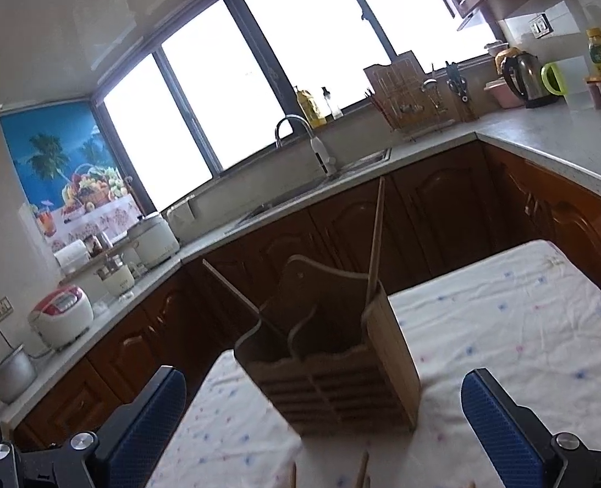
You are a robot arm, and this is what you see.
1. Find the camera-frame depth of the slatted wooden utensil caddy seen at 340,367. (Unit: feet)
around 0.9 ft
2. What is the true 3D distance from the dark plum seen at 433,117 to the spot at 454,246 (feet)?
I can't tell, because I don't see any dark plum.
